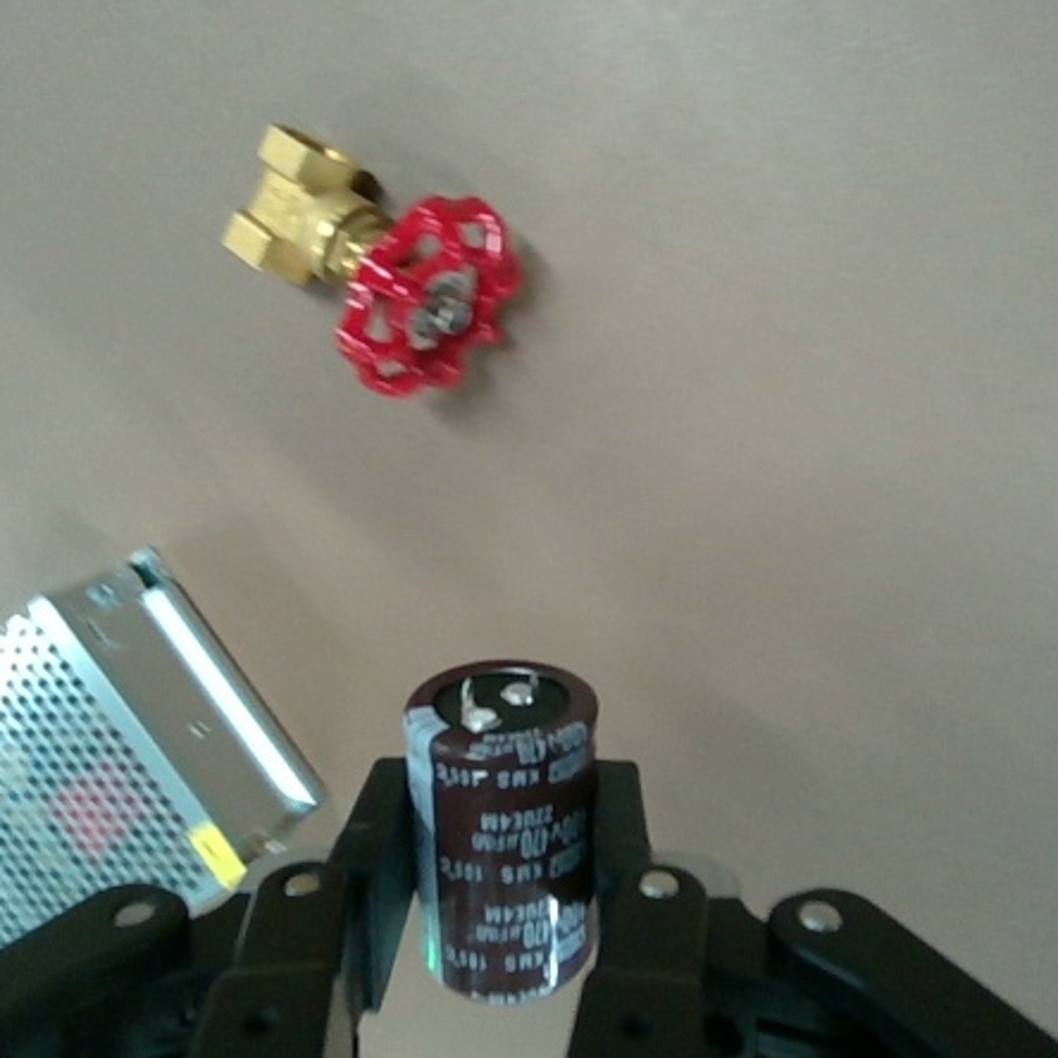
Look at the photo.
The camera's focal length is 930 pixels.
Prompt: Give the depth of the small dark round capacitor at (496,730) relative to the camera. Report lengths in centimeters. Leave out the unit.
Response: 13.8

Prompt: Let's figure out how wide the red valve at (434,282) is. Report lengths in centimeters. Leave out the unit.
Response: 4.9

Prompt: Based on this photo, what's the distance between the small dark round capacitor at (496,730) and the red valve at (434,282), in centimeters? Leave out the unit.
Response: 10.9

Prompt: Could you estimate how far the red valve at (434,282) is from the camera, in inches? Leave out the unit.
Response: 8.1

